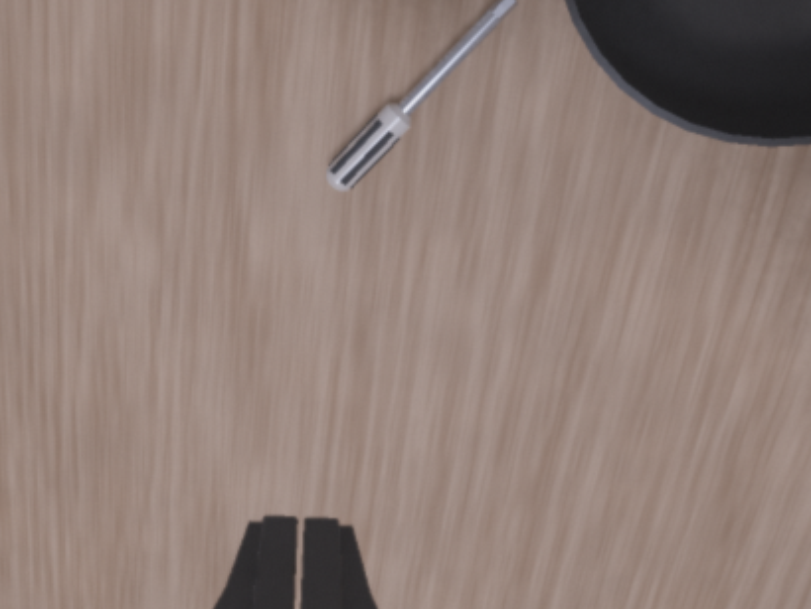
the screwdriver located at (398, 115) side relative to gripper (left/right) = right
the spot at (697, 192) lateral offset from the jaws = right by 177 millimeters
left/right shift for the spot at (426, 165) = right by 54 millimeters
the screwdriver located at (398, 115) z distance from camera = 388 millimeters
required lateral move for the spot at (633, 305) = right
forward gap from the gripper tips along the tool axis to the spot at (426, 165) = 299 millimeters
